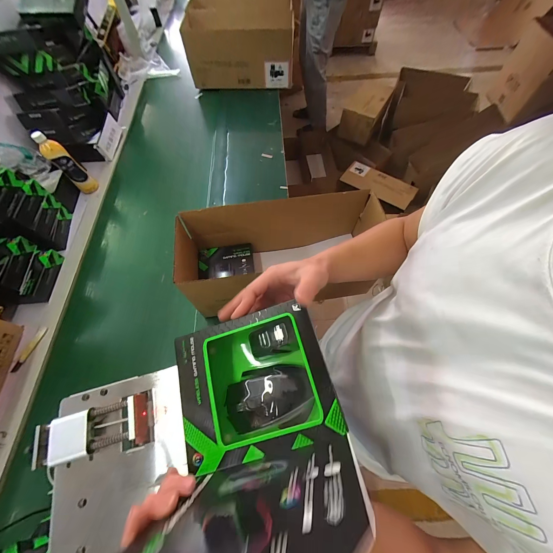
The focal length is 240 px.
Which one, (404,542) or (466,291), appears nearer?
(466,291)

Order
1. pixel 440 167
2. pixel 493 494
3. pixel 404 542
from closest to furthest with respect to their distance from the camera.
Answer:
pixel 493 494 → pixel 404 542 → pixel 440 167

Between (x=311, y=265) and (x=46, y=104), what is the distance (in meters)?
1.22

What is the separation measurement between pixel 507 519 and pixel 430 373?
0.10m

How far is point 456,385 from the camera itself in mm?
218

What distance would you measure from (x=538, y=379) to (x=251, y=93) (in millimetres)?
1504

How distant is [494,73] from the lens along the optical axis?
5.554 feet

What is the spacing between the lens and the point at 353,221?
0.72 m

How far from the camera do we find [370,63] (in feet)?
6.98

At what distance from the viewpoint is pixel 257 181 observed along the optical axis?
1.04 metres

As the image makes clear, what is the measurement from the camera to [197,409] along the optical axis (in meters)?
0.29

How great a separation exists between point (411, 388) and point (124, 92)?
1.71 m

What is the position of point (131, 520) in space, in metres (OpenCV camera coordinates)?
(-0.115, 0.194, 0.194)

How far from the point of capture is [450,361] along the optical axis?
226 millimetres

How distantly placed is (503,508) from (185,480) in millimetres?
259

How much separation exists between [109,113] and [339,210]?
3.533 ft

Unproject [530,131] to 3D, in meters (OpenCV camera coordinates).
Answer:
(0.221, -0.127, 0.212)

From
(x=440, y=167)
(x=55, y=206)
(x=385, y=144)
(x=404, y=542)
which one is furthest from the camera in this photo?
(x=385, y=144)

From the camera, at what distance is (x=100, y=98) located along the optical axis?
1.03 meters

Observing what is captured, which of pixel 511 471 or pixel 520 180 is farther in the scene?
pixel 520 180

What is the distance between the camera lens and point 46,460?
301 mm

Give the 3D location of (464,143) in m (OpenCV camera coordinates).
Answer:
(1.054, -0.746, 1.370)

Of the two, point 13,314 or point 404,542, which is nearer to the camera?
point 404,542
